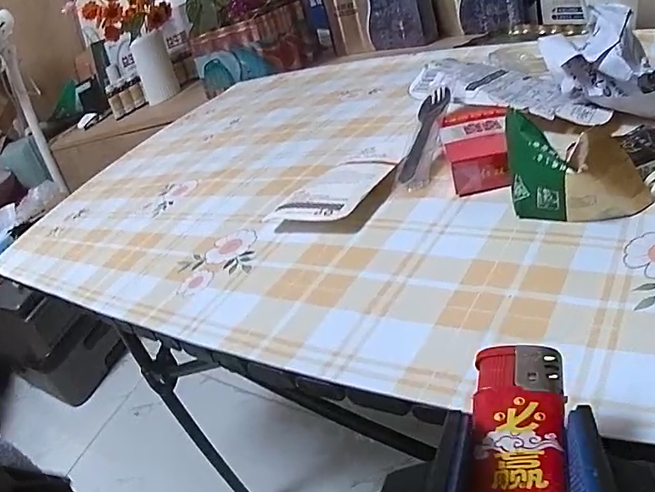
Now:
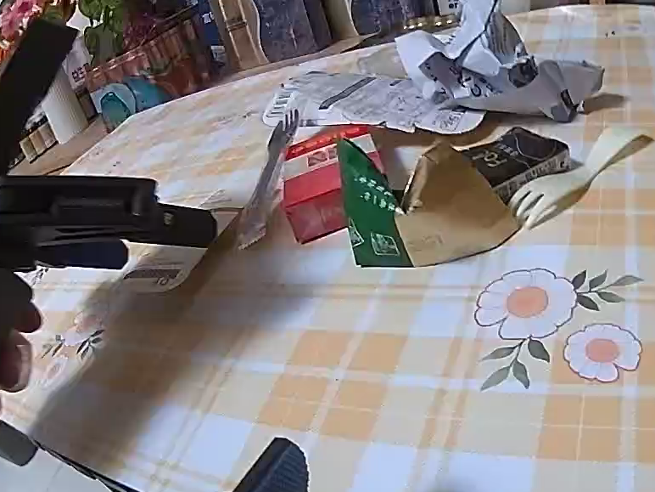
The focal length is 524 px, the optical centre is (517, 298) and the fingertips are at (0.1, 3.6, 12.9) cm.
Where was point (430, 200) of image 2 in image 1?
[593, 166]
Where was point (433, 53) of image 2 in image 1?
[574, 54]
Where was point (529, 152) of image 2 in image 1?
out of view
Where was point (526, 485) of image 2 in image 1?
out of view
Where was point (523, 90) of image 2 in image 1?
[647, 96]
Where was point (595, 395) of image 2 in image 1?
out of view
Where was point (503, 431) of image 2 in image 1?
[653, 339]
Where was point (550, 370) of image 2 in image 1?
out of view
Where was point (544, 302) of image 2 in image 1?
out of view
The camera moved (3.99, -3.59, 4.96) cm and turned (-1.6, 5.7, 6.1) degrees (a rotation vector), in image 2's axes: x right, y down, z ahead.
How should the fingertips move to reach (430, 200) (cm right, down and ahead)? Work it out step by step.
Match in image 1: (593, 166)
Lens distortion: small
Without the rotation = (593, 166) rotated by (1.6, -5.7, -6.1) degrees = (526, 147)
Disparity in x = 526 − 430 = 96 px
Pixels from centre = 526 − 517 = 9 px
Depth = (focal length × move right − pixels from centre × move ahead) ÷ disparity = (524 × 3.99 − 9 × 4.96) ÷ 96 = (2090.76 − 44.64) ÷ 96 = 2046.12 ÷ 96 = 21.3 cm
Right of the camera = (x − centre x) × depth ÷ focal length = (430 − 517) × 21.3 ÷ 524 = -3.5 cm
Down from the camera = (y − centre y) × depth ÷ focal length = (200 − 298) × 21.3 ÷ 524 = -4.0 cm
From the fingertips = (right, down, depth) − fingertips = (-3.5, -4.0, 21.3) − (0.1, 3.6, 12.9) = (-3.6, -7.6, 8.4) cm
Between the fingers? no
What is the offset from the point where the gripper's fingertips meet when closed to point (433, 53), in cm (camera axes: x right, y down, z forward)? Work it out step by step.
Match in image 1: (574, 54)
Lens distortion: too large to triangulate
Depth ≈ 29.8 cm
Right of the camera ≈ -5.3 cm
Down from the camera ≈ -15.3 cm
From the fingertips = (right, down, depth) − fingertips = (-5.3, -15.3, 29.8) − (0.1, 3.6, 12.9) = (-5.4, -18.9, 16.9) cm
Between the fingers? no
